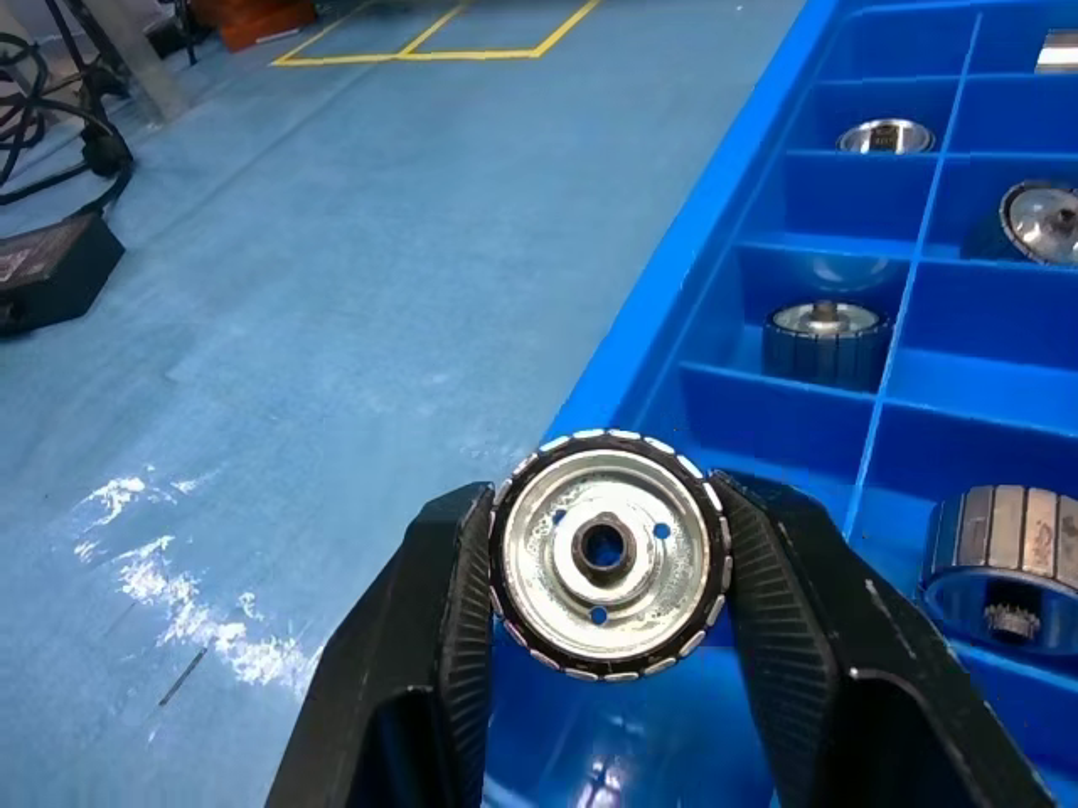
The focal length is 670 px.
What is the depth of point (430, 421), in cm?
24.7
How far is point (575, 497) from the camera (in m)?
0.10
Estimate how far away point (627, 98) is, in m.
0.39
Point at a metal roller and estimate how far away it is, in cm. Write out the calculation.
Position in the image: (1001, 559)
Edges: (999, 485), (999, 645)
Apparent size = 645 - 485 = 160 px
True size ~ 3.3 cm
Depth = focal length * true size / apparent size = 670 * 3.3 / 160 = 13.8 cm
